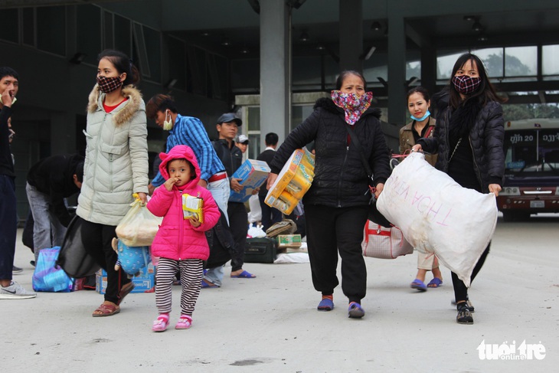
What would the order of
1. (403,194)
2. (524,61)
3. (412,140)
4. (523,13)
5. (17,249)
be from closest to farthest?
(403,194), (412,140), (17,249), (523,13), (524,61)

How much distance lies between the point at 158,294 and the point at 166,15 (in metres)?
25.4

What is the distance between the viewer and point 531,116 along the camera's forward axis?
123ft

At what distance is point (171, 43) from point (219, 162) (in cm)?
2317

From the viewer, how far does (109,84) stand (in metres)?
6.58

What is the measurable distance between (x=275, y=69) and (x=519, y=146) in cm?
901

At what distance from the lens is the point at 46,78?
23.4m

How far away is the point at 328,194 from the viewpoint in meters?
6.58

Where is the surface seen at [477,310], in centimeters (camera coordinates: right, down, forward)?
(170, 107, 690)

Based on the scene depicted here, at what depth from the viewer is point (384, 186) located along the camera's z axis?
641 centimetres

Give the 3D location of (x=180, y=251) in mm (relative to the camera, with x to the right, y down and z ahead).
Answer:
(-747, 490, 6047)

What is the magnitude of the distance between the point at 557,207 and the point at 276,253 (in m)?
13.0

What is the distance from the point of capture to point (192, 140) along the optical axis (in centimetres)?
838

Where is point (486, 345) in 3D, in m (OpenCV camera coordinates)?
(1.35, 1.03, 5.21)

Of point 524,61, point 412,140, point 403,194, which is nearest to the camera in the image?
point 403,194

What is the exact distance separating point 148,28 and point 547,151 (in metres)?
14.7

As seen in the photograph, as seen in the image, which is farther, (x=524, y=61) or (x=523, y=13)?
(x=524, y=61)

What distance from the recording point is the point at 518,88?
35.2m

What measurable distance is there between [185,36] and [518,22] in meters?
13.0

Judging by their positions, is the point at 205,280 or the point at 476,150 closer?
the point at 476,150

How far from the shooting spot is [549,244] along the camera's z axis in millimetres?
14883

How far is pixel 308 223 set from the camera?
269 inches

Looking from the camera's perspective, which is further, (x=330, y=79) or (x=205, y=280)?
(x=330, y=79)
